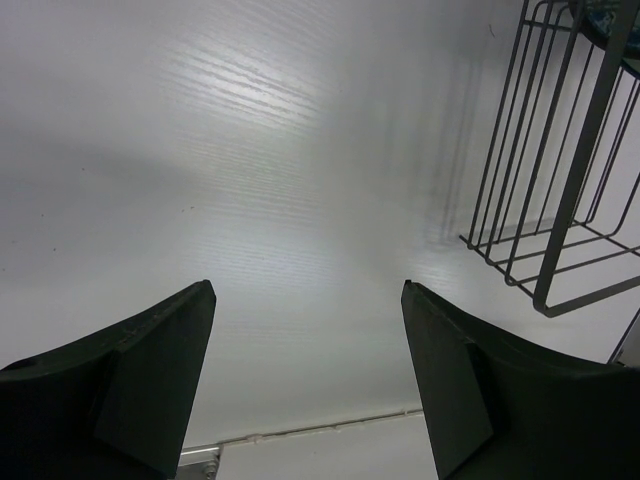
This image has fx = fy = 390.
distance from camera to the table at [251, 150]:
260 mm
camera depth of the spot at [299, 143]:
275 mm
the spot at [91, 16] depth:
196 mm
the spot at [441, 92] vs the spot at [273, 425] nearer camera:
the spot at [441, 92]
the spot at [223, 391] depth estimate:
329 mm
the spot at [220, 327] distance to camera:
303 mm
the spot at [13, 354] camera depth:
239 mm
